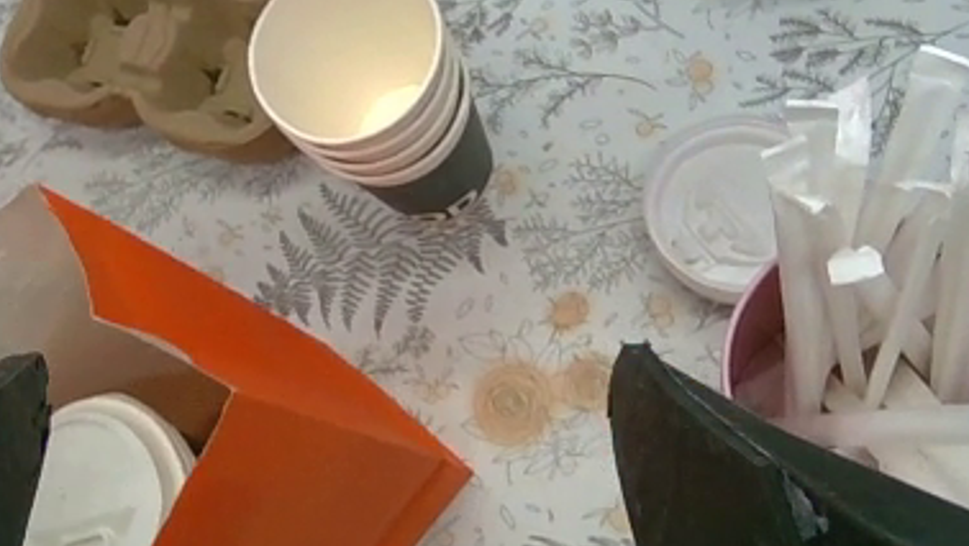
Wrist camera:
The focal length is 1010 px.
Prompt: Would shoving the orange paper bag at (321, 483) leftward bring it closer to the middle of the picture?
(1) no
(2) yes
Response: 1

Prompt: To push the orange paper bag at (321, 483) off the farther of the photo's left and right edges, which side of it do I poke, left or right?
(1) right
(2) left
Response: 2

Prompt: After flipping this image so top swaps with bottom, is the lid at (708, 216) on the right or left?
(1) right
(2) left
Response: 1

